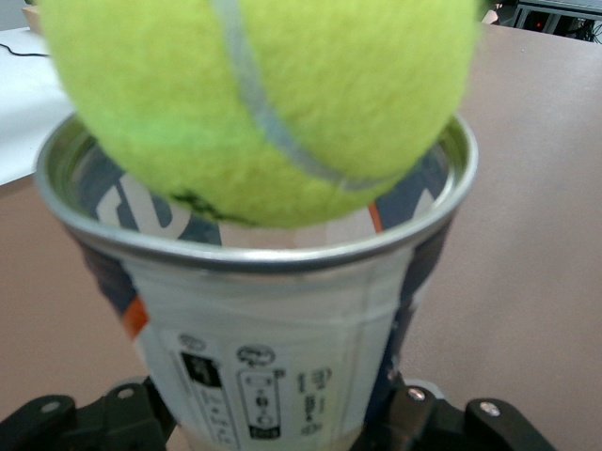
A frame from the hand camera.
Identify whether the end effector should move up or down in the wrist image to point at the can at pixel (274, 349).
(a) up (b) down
(a)
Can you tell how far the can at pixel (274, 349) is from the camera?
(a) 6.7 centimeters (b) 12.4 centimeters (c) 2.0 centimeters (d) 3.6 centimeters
(a)
